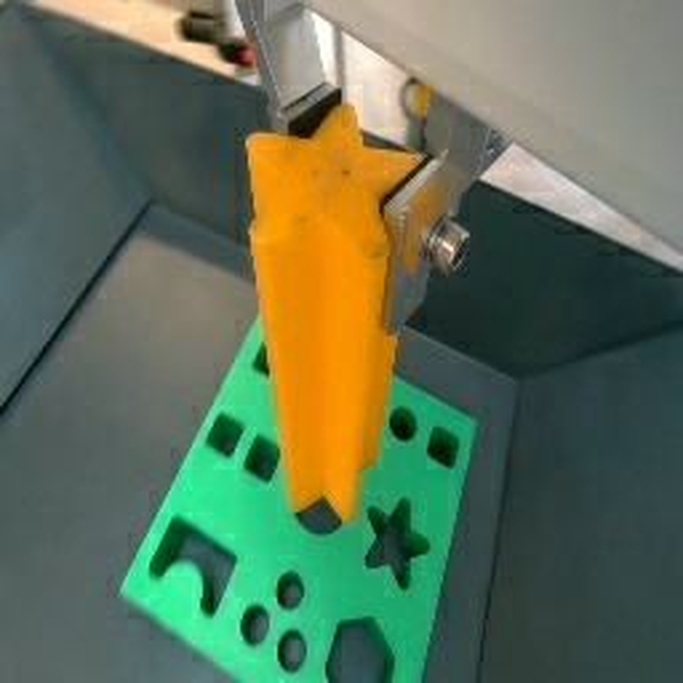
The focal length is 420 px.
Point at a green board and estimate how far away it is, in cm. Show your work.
Pixel: (361, 577)
Edges: (184, 462), (439, 590)
Size in pixels = √((439 − 184)² + (590 − 462)²) = 285 px
True size ≈ 22.9 cm
Depth = focal length × true size ÷ size in pixels = 420 × 22.9 ÷ 285 = 33.7 cm
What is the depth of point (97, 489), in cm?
39.9
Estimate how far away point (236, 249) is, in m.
0.53
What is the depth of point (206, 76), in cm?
43.4
